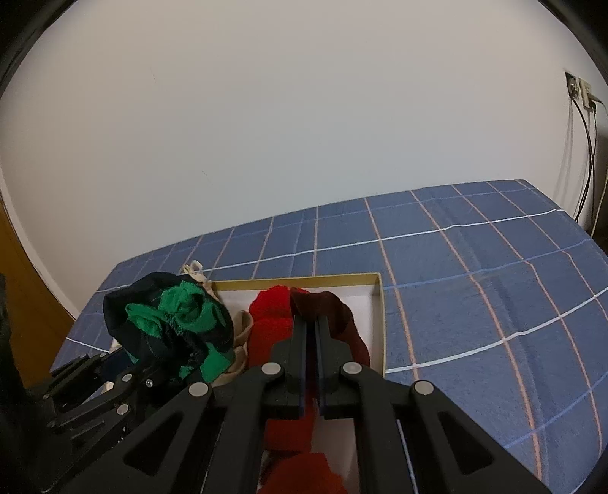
Tell me the distance from the viewpoint to the spot at pixel <418, 397>.
[A] 156 mm
[B] 97 mm
[C] 252 mm
[D] 60 mm
Answer: [D]
What's the as-the-crow-flies distance from the spot at pixel <418, 397> to the spot at pixel <372, 181>?
[A] 898 mm
[B] 3577 mm
[C] 1792 mm
[D] 450 mm
Answer: [D]
Tell me whether the spot at pixel <385, 269> is closer to the camera than the spot at pixel <486, 351>.
[A] No
[B] Yes
Answer: [A]
What's the camera depth reading for the spot at pixel <264, 165>?
[A] 689 mm
[B] 446 mm
[C] 289 mm
Answer: [B]
Judging by depth only, is the spot at pixel <108, 233> nearer to the viewer than the spot at pixel <372, 181>?
[A] No
[B] Yes
Answer: [A]
